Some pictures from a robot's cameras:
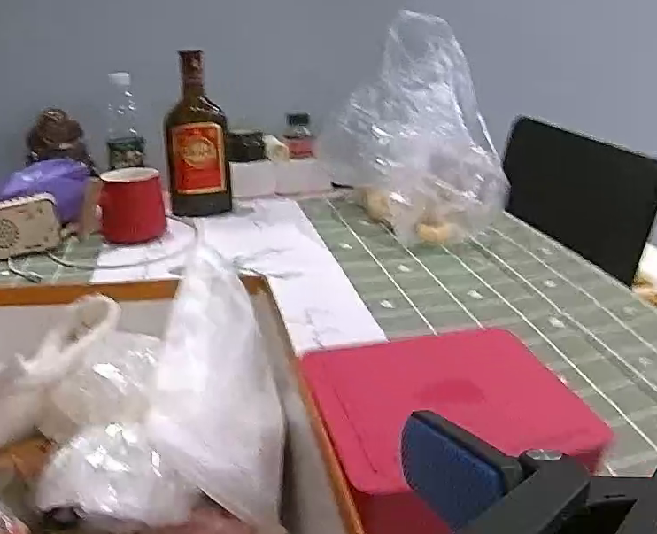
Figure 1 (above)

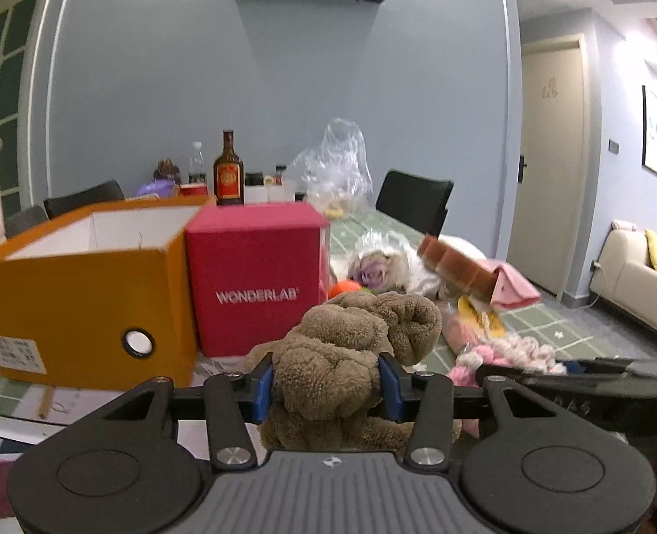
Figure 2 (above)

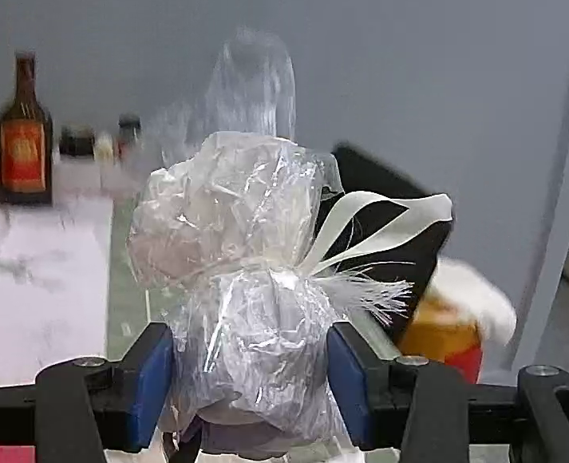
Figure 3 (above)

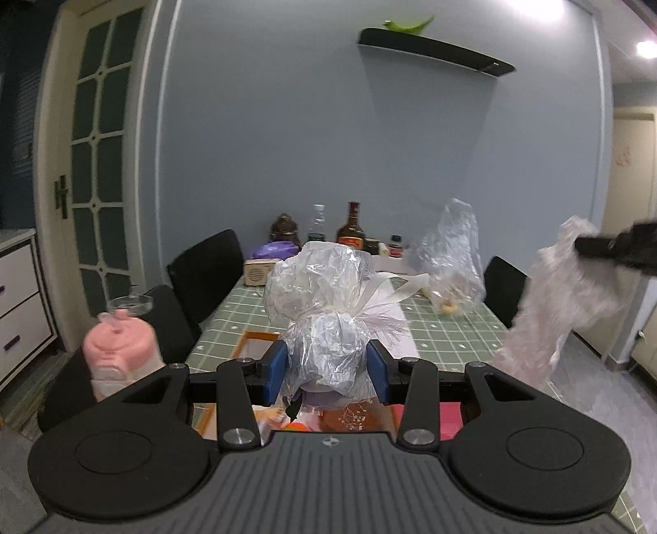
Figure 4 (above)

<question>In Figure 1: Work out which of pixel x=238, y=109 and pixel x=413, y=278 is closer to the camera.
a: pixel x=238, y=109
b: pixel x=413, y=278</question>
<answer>b</answer>
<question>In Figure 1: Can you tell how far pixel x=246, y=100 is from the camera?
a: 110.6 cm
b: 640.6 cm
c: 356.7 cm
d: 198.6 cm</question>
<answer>a</answer>
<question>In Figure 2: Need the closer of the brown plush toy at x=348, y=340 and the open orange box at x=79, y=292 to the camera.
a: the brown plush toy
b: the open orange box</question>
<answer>a</answer>
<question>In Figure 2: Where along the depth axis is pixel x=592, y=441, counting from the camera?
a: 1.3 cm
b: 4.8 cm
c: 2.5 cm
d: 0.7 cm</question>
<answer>b</answer>
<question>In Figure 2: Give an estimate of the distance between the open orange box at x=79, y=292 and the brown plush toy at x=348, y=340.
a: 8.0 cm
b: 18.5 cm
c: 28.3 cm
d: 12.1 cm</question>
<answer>b</answer>
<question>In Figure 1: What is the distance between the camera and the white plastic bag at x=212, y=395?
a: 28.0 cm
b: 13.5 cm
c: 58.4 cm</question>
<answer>a</answer>
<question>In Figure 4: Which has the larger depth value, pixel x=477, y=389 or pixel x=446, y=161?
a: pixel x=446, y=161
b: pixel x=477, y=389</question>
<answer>a</answer>
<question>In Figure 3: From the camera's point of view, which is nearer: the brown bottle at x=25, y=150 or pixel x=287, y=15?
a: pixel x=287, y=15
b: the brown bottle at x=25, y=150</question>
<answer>b</answer>
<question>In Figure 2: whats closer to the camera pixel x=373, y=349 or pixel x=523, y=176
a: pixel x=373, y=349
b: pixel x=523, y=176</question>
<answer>a</answer>
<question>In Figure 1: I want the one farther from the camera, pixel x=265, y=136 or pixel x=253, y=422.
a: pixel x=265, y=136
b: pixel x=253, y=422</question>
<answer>a</answer>
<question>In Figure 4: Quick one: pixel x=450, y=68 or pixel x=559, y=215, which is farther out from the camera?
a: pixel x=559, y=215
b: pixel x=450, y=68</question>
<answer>a</answer>
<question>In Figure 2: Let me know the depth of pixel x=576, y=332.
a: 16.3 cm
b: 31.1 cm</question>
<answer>b</answer>
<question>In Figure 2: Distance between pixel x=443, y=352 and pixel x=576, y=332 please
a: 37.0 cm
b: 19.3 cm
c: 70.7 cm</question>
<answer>b</answer>
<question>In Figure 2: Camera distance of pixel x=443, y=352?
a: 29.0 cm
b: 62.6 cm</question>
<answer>a</answer>
